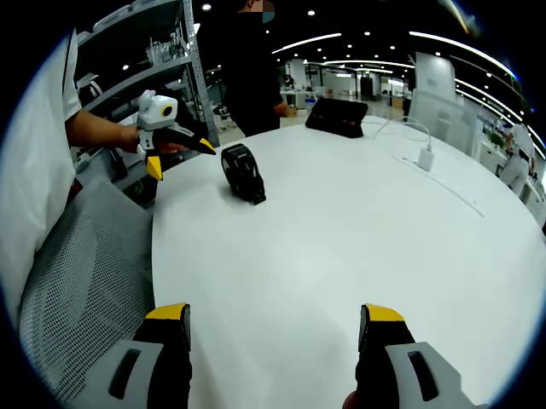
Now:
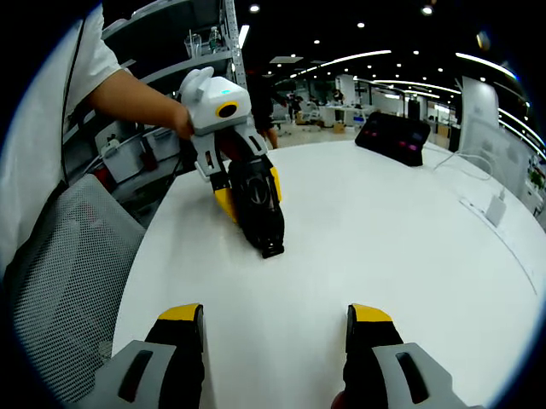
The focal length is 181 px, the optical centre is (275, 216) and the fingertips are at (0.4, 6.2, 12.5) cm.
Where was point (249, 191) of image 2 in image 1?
[240, 164]
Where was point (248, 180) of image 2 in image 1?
[239, 157]
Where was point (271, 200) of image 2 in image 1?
[257, 168]
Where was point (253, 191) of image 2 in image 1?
[244, 163]
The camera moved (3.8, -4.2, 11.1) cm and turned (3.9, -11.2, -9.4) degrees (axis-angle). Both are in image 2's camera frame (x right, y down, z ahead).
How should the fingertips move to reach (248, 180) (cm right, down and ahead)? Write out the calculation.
Same point in image 1: (239, 157)
Lens distortion: too large to triangulate
Estimated depth ≈ 19.1 cm
Right of the camera = (x - centre x) × depth / focal length = (248 - 275) × 19.1 / 181 = -2.8 cm
Down from the camera = (y - centre y) × depth / focal length = (180 - 216) × 19.1 / 181 = -3.8 cm
From the fingertips = (right, down, depth) - fingertips = (-2.8, -3.8, 19.1) - (0.4, 6.2, 12.5) = (-3.2, -10.0, 6.6) cm
If I closed now, would that point be between the fingertips? no
